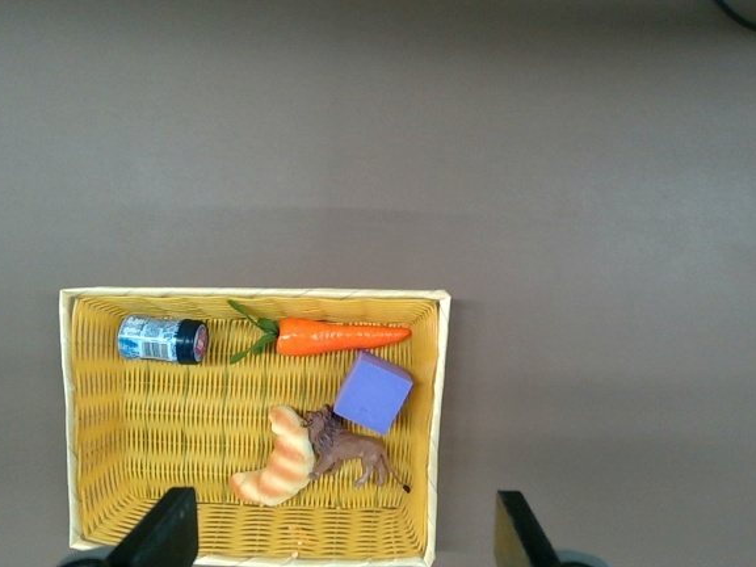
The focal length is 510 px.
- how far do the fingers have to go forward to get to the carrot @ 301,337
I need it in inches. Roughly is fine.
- ~15 in
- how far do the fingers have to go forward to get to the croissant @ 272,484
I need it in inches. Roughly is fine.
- ~15 in
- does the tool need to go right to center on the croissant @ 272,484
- No
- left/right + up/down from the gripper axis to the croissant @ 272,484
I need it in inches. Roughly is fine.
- Left: 4 in / down: 7 in
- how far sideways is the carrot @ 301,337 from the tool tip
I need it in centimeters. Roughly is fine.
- Left: 7 cm
